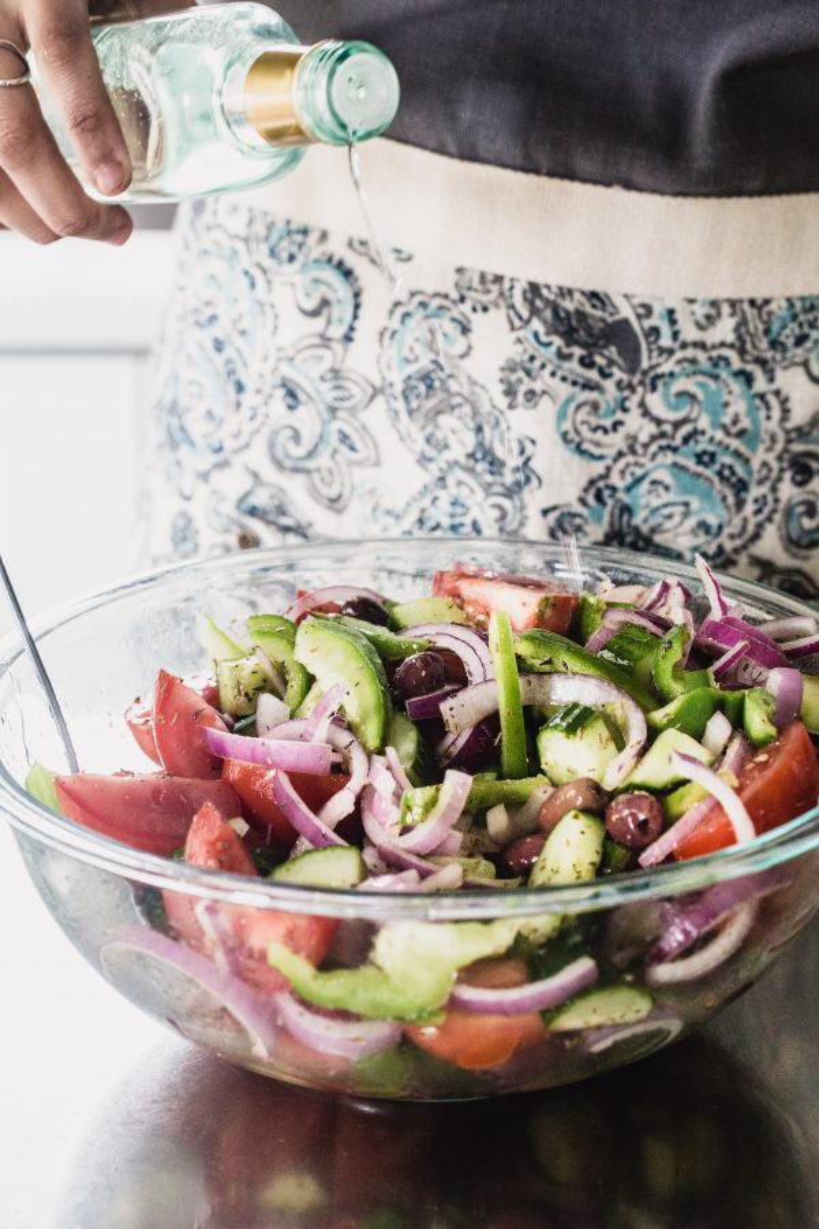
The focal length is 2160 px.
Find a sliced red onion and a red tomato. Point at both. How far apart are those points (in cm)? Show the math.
Sliced red onion: pixel (205, 981), depth ≈ 66.7 cm
Red tomato: pixel (142, 806), depth ≈ 72.1 cm
Gap across the image ≈ 5.6 cm
Depth gap = 72.1 − 66.7 = 5.4 cm
Straight-line distance = √(gap across the image² + depth gap²) = √(5.6² + 5.4²) = 7.8 cm
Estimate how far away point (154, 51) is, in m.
0.89
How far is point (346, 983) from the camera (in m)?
0.64
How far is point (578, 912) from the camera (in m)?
0.64
